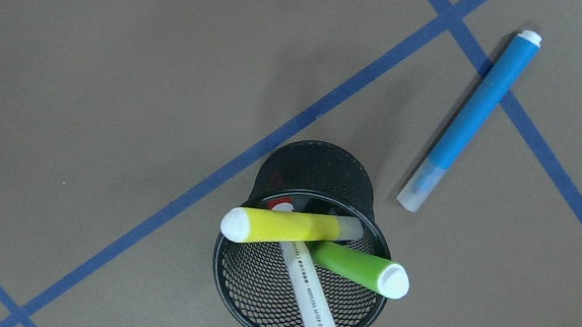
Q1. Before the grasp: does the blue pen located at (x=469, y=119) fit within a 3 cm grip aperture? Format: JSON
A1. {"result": true}

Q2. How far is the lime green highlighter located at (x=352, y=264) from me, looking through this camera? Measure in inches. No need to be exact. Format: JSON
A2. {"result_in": 9}

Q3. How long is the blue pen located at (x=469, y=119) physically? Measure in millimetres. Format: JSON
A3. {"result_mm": 133}

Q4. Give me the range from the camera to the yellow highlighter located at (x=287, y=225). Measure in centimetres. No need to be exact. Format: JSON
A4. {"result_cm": 24}

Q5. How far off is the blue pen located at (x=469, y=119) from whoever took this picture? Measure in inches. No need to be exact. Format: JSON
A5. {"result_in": 12}

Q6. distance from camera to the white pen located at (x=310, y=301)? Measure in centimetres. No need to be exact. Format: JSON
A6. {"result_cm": 23}

